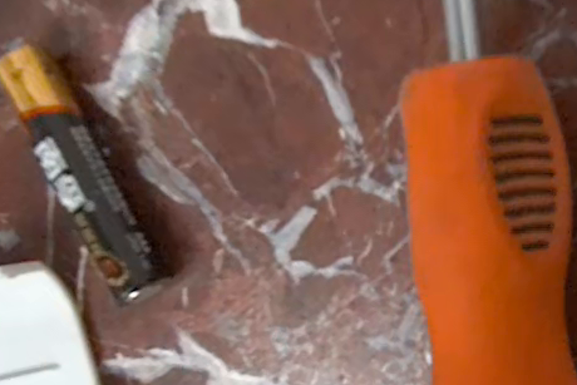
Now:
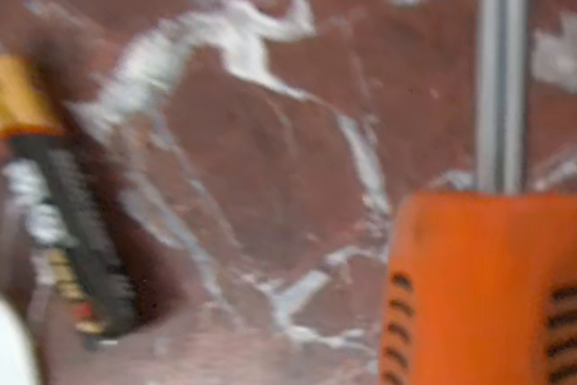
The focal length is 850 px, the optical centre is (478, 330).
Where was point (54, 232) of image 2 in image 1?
[76, 199]
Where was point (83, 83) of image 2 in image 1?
[95, 65]
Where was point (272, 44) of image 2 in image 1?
[244, 0]
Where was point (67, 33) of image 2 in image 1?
[76, 22]
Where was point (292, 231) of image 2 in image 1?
[281, 172]
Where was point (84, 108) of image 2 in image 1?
[98, 88]
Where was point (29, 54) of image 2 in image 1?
[45, 45]
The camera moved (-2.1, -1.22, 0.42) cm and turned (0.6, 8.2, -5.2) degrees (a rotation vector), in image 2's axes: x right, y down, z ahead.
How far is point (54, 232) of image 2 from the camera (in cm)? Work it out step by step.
Same point in image 1: (76, 199)
Lens distortion: small, but non-square pixels can throw off triangulation
Estimated depth ≈ 12.7 cm
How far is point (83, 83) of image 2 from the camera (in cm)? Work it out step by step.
Same point in image 1: (95, 65)
Lens distortion: small, but non-square pixels can throw off triangulation
Estimated depth ≈ 13.3 cm
